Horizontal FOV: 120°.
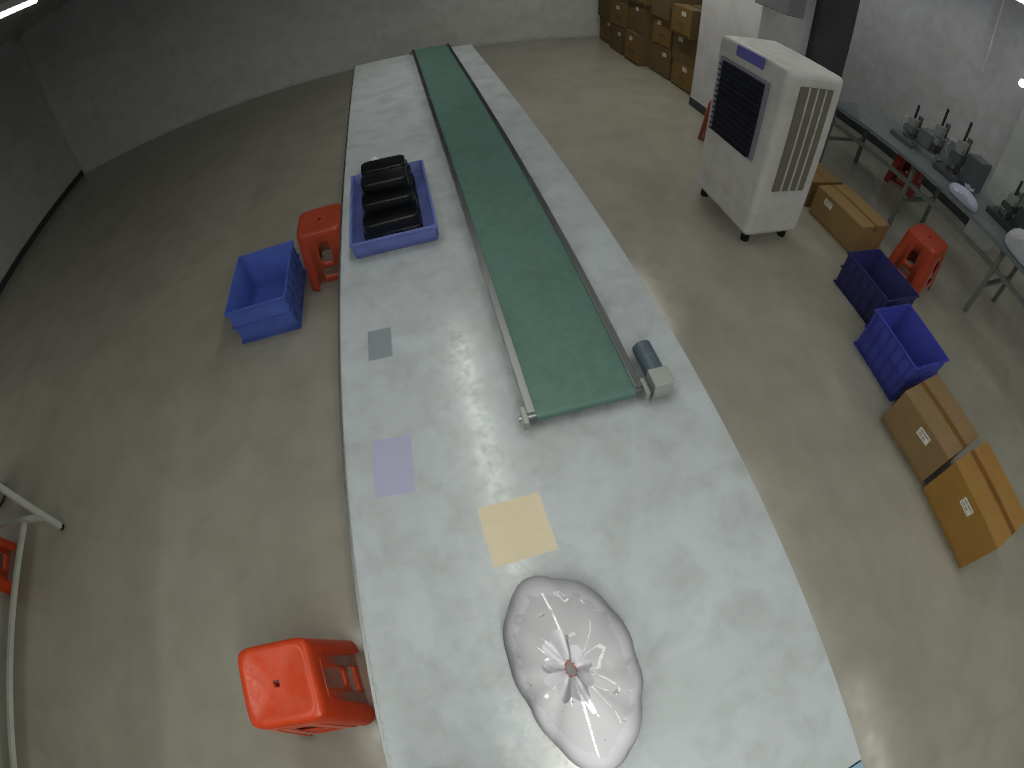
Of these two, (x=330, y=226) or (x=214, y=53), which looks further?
(x=214, y=53)

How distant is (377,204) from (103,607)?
2784 mm

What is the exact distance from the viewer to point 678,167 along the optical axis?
13.224 feet

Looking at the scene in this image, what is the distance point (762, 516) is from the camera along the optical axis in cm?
140.1

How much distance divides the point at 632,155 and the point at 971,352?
3.502 metres

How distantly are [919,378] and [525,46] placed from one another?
24.131 feet

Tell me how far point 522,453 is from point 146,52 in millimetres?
8866

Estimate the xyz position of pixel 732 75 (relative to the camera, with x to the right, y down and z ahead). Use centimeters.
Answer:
(153.8, -215.1, 268.1)

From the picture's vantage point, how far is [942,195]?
3.870 meters

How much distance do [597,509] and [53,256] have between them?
7.327m

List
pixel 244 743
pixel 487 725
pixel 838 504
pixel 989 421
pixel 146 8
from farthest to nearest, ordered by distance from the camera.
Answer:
pixel 146 8, pixel 989 421, pixel 838 504, pixel 244 743, pixel 487 725

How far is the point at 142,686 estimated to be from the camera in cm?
167.4

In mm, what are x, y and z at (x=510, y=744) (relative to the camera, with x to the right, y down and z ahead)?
(-4, 972, 1064)

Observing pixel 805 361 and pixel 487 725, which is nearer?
pixel 487 725

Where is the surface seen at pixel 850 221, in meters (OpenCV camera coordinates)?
(2.755, -1.322, 3.146)

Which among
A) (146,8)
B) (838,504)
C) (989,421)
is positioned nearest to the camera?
(838,504)

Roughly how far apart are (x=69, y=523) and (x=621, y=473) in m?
3.441

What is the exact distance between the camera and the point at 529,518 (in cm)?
146.1

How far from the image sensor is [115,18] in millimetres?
4278

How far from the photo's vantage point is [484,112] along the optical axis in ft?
10.237

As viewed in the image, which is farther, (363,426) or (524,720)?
(363,426)

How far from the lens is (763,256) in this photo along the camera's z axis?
3.258 metres

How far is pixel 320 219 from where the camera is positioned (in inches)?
117.93
